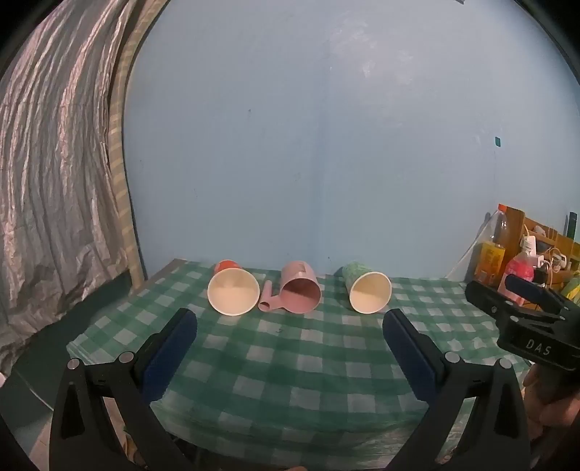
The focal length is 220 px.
Query: Please tell me the depth of point (288, 123) as seen from the camera. Report lengths in cm.
Result: 45.5
Query: Please tell me the depth of point (345, 85) as seen from the camera. Report lengths in cm.
Result: 41.6
Query: Please tell me the depth of point (147, 142) as seen from the camera. Report lengths in cm.
Result: 47.4
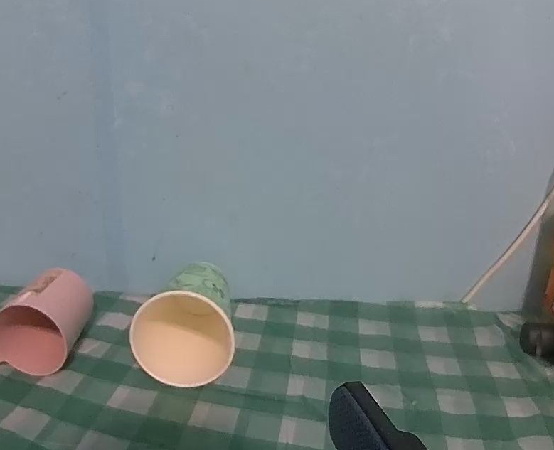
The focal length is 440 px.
Query: Please tell me the depth of point (48, 282) as seen from the camera. Report lengths in cm.
Result: 35.9
Query: Please tell me the depth of point (245, 233) as seen from the camera. Report lengths in cm.
Result: 48.4
Query: Please tell me the depth of point (112, 391) as seen from the camera. Report lengths in cm.
Result: 32.7
